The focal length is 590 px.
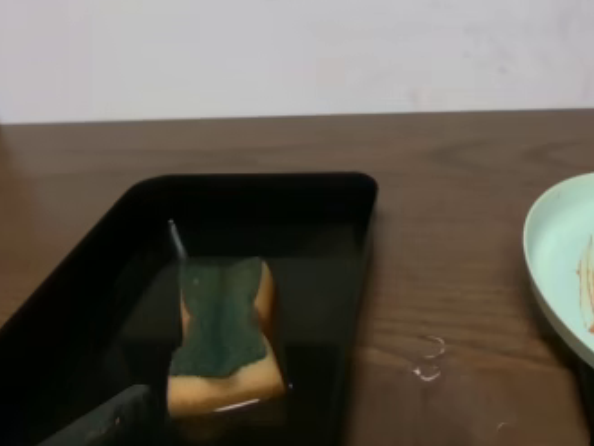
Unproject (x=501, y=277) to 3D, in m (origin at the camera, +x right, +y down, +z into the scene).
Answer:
(0.131, 0.035, 0.364)

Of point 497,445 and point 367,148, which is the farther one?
point 367,148

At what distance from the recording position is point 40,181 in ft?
1.940

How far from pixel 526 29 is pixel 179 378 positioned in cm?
43.0

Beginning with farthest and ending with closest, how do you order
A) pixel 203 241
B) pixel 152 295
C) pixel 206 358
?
pixel 203 241, pixel 152 295, pixel 206 358

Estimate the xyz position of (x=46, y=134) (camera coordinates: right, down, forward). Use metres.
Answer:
(-0.274, -0.099, 0.691)

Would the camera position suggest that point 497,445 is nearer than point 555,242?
Yes

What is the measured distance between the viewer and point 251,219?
0.449 metres

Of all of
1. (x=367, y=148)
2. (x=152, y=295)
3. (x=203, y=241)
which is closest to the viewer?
(x=152, y=295)

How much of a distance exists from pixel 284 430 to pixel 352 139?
330 mm

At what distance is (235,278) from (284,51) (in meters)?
0.315

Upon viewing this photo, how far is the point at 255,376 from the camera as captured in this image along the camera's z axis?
29.5 centimetres

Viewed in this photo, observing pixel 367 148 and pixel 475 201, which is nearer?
pixel 475 201

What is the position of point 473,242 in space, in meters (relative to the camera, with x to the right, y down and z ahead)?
(0.124, 0.014, 0.398)

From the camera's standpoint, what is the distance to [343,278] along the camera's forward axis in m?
0.387

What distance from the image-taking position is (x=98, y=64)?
25.47 inches

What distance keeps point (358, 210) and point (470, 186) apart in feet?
0.354

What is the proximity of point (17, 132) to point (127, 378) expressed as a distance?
0.464 meters

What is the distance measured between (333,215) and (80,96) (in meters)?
0.385

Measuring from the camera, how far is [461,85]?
1.843 feet

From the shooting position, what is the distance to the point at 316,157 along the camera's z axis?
0.545 meters

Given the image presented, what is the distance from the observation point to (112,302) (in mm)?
406

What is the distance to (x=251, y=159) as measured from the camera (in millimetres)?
561
